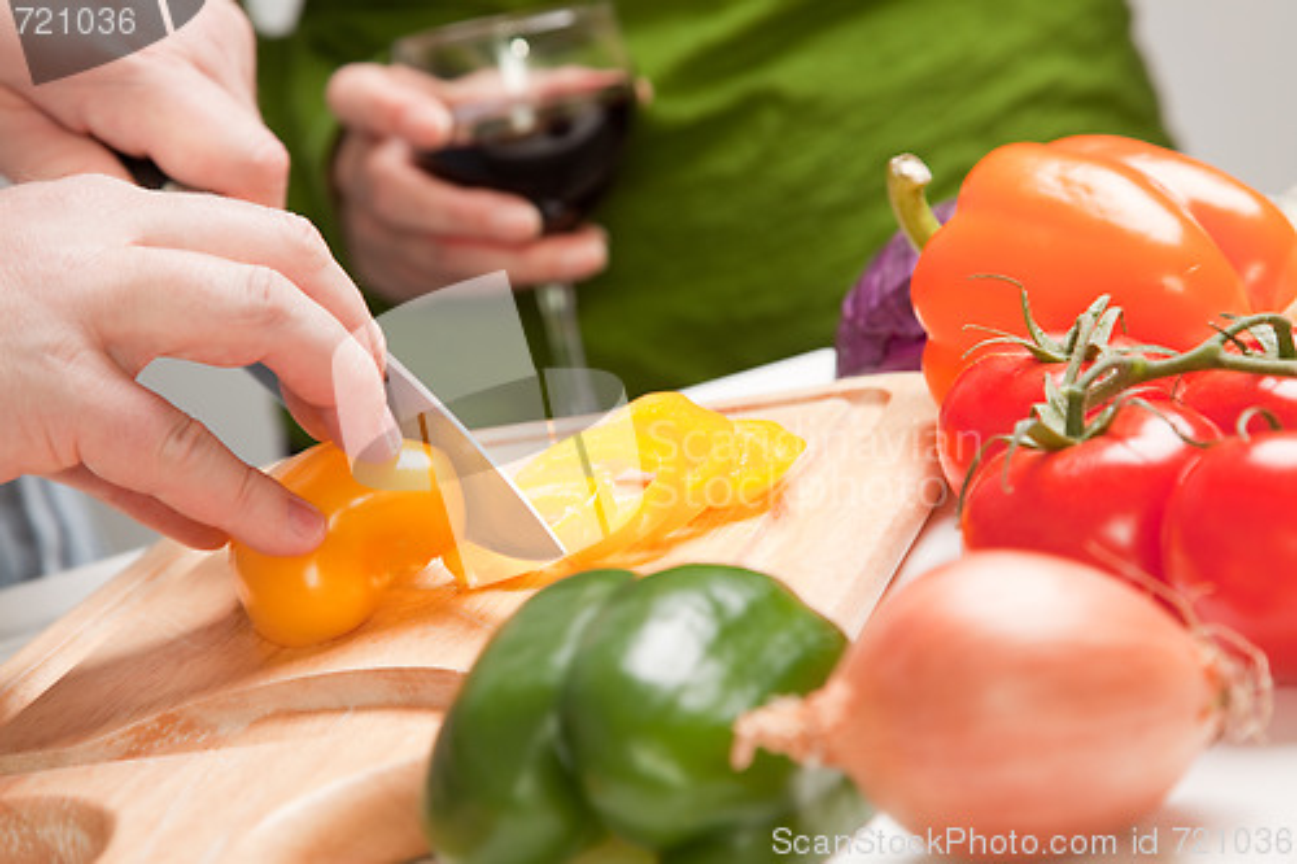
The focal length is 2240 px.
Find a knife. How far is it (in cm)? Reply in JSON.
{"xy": [437, 429], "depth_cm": 64.4}
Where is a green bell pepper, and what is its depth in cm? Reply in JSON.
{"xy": [634, 727], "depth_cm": 45.1}
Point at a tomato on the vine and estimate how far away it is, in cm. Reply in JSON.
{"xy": [1090, 491], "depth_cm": 51.5}
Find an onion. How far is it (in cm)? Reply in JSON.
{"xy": [1020, 701], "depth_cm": 43.2}
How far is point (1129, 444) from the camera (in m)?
0.517
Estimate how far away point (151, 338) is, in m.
0.589
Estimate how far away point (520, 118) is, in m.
0.885
